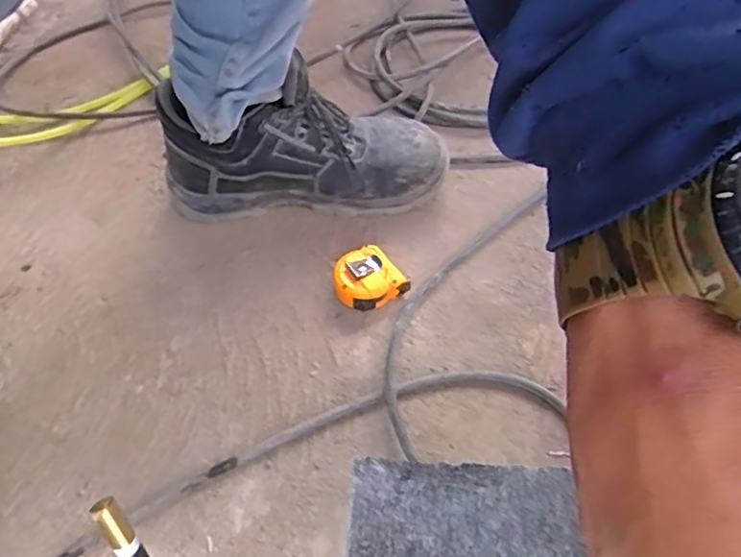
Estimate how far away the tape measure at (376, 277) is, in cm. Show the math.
Edges: (337, 297), (396, 265)
Physical size: about 6.3 cm
Size in pixels = sqrt((396 - 337)^2 + (297 - 265)^2) = 67 px
Focal length: about 580 px
Depth = focal length * physical size / size in pixels = 580 * 6.3 / 67 = 54.5 cm
